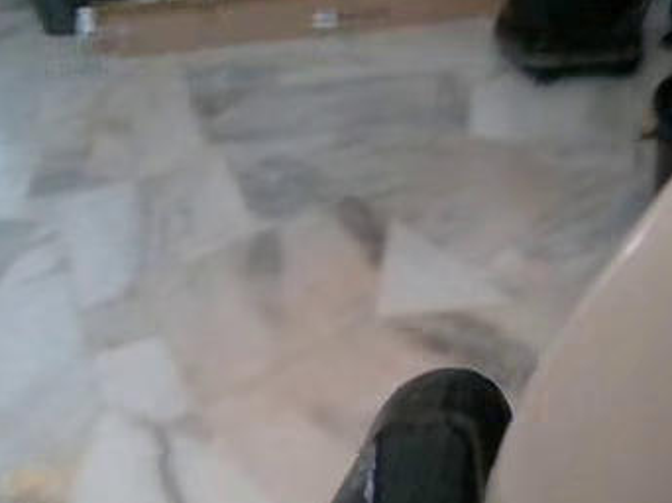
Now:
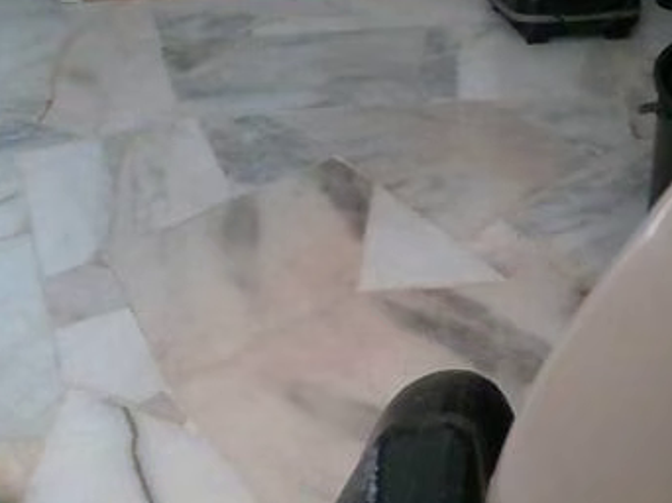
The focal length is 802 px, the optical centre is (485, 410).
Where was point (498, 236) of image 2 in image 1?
[508, 263]
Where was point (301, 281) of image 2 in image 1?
[322, 308]
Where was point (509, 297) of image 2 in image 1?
[520, 319]
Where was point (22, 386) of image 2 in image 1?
[60, 409]
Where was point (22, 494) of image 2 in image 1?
out of view
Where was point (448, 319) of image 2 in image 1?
[462, 339]
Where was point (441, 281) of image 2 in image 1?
[454, 305]
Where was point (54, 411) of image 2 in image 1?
[89, 432]
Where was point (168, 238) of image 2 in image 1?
[196, 271]
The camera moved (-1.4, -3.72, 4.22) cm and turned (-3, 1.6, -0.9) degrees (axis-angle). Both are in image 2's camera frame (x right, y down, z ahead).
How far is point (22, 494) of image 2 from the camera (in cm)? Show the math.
Match in image 1: out of view, so can't triangulate
Depth by eye ≈ 92.1 cm
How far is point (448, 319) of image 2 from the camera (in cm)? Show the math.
Match in image 1: (462, 339)
Lens distortion: small
Without the rotation = (462, 339) rotated by (3, -1.6, 0.9) degrees = (441, 296)
Disparity in y = 296 − 319 = -23 px
Pixels from centre = 296 − 410 = -114 px
Depth = (focal length × move down − pixels from centre × move ahead) / disparity = (802 × (-3.72) − (-114) × 4.22) / (-23) = (-2983.44 − (-481.08)) / (-23) = -2502.36 / (-23) = 108.8 cm
